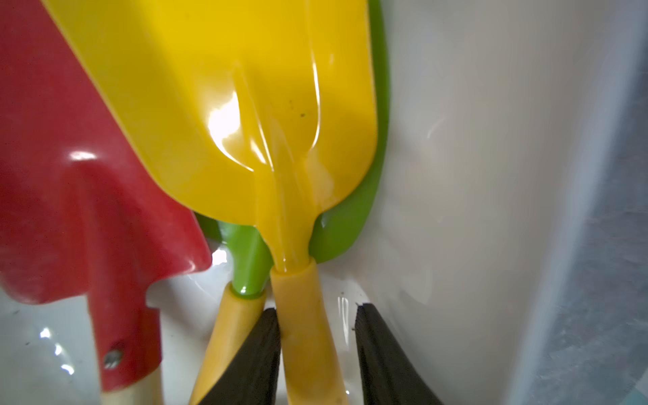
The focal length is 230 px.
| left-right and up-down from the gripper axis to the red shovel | 7.1 centimeters to the left, then 4.5 centimeters up. |
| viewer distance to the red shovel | 7.2 centimeters. |
